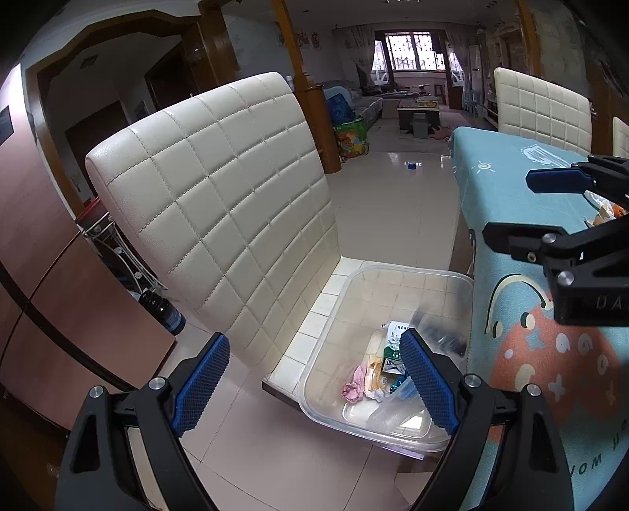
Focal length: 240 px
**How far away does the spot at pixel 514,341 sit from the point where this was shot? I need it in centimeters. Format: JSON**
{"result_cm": 12.5}

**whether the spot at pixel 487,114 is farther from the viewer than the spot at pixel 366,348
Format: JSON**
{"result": true}

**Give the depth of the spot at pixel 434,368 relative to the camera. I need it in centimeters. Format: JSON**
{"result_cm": 7.8}

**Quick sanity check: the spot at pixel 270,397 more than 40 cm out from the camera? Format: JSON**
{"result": true}

